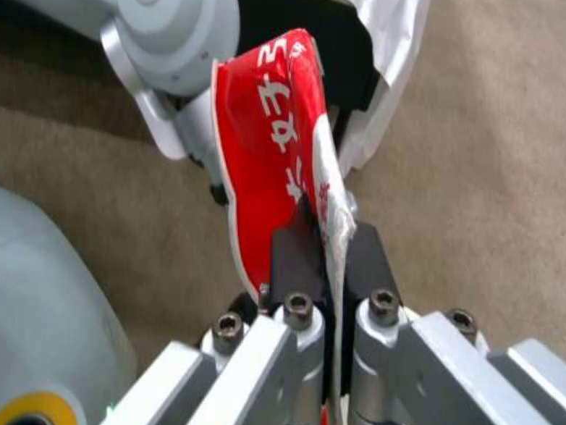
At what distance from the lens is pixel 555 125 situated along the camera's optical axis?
1.15 metres

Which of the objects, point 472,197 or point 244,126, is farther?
point 472,197

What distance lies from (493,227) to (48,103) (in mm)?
1087

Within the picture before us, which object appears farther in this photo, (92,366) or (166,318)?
(166,318)

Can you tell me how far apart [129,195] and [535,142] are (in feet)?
3.83

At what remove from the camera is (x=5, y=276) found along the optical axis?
37.5 cm

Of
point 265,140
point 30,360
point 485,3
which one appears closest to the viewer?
point 265,140

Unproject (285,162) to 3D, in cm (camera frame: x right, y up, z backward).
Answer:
(0.1, 1.5, -14.0)

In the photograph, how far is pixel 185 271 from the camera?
0.67 meters

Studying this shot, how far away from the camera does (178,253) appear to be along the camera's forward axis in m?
0.68

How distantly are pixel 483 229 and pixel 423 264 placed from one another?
8.25 inches

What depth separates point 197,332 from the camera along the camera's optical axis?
2.002 feet

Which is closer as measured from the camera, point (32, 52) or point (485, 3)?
point (32, 52)

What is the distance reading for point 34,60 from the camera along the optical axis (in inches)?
33.81

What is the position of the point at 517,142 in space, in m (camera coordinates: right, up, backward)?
(0.711, 0.158, -1.064)

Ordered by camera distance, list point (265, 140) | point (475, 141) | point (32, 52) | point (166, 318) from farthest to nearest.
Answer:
point (475, 141) → point (32, 52) → point (166, 318) → point (265, 140)

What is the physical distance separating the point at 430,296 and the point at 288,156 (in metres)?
0.70

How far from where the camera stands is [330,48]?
60.5 centimetres

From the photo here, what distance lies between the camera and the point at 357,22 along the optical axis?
56.7 cm

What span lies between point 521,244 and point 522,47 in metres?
0.81

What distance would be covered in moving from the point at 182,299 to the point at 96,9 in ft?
1.41

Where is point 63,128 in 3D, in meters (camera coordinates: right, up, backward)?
(-0.486, 0.139, -0.780)

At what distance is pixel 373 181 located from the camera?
870 mm
